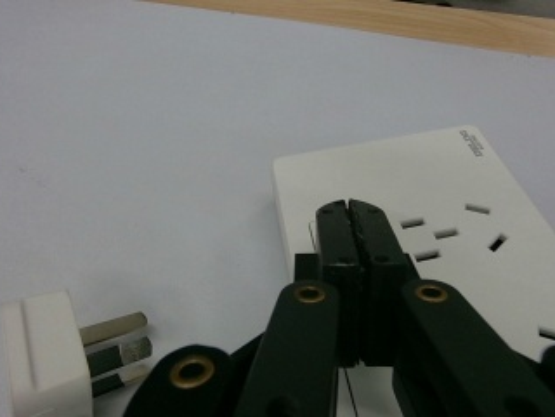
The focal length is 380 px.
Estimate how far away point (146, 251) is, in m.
0.151
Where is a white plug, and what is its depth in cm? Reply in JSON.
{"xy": [52, 374], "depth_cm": 9.0}
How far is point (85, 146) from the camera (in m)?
0.192
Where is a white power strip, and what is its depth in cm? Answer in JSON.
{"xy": [476, 235], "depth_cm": 12.0}
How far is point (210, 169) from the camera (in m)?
0.178
